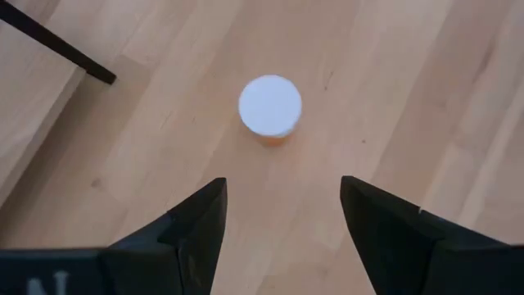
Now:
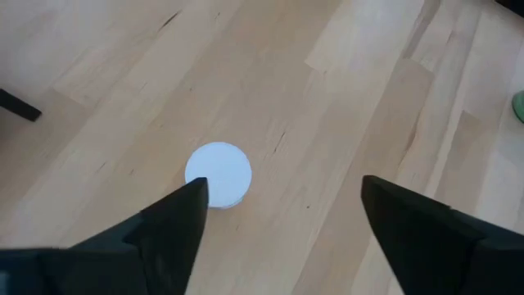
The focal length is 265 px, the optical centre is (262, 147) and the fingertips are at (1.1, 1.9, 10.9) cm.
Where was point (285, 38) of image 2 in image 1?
out of view
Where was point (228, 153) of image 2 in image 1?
[277, 84]
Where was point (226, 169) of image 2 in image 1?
[276, 99]
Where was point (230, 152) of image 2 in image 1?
[279, 83]
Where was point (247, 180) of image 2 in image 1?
[298, 108]
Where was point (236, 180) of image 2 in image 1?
[286, 108]
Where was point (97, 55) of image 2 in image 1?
[152, 18]
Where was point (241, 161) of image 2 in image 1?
[290, 89]
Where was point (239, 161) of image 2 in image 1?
[288, 90]
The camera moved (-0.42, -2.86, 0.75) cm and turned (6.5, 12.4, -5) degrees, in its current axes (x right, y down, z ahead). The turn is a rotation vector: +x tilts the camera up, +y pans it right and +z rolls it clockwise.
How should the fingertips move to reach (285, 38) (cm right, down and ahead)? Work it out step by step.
Match in image 1: out of view, so can't triangulate
Estimated depth ~ 29.6 cm
Right of the camera = (x - centre x) * depth / focal length = (285 - 262) * 29.6 / 265 = 2.6 cm
Down from the camera = (y - centre y) * depth / focal length = (38 - 147) * 29.6 / 265 = -12.2 cm
Offset = (right, down, depth) - fingertips = (2.6, -12.2, 29.6) - (1.1, 1.9, 10.9) = (1.5, -14.1, 18.7) cm
Between the fingers? no
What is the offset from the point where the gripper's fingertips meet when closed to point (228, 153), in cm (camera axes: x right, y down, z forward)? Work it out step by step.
Match in image 1: (277, 84)
Lens distortion: small
With the camera's turn undone = (277, 84) rotated by (-6.5, -12.4, 5) degrees = (224, 114)
Shift in y = 114 - 153 = -39 px
Pixels from centre = 114 - 147 = -33 px
Depth = (focal length * move down - pixels from centre * move ahead) / shift = (265 * (-2.86) - (-33) * 0.75) / (-39) = (-757.9 - (-24.75)) / (-39) = -733.15 / (-39) = 18.8 cm
Right of the camera = (x - centre x) * depth / focal length = (228 - 262) * 18.8 / 265 = -2.4 cm
Down from the camera = (y - centre y) * depth / focal length = (153 - 147) * 18.8 / 265 = 0.4 cm
Offset = (right, down, depth) - fingertips = (-2.4, 0.4, 18.8) - (1.1, 1.9, 10.9) = (-3.5, -1.5, 7.9) cm
Between the fingers? no
